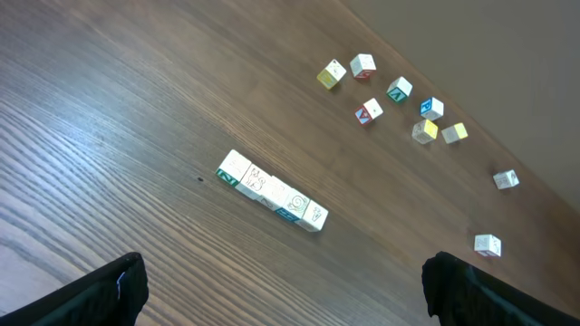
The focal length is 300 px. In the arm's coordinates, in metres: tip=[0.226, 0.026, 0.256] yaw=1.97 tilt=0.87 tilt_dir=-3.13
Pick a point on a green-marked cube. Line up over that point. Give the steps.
Green-marked cube: pixel (232, 168)
Where the gripper would land: (191, 263)
Error right in the picture ≈ 0.031 m
Error up in the picture ≈ 0.107 m
Picture right, in the arm's axes = (cos(yaw), sin(yaw)) = (cos(1.97), sin(1.97)) = (-0.389, 0.921)
Picture up, in the arm's axes = (-sin(yaw), cos(yaw)) = (-0.921, -0.389)
Move = error right × picture right + error up × picture up = 0.031 × (-0.389, 0.921) + 0.107 × (-0.921, -0.389) = (-0.111, -0.013) m
Target = tip + move = (0.226, 0.026) + (-0.111, -0.013) = (0.115, 0.013) m
Distance to move = √((-0.111)² + (-0.013)²) = 0.112 m
Lined up before the move (within 0.02 m)? 0.112 ≥ 0.02, so no
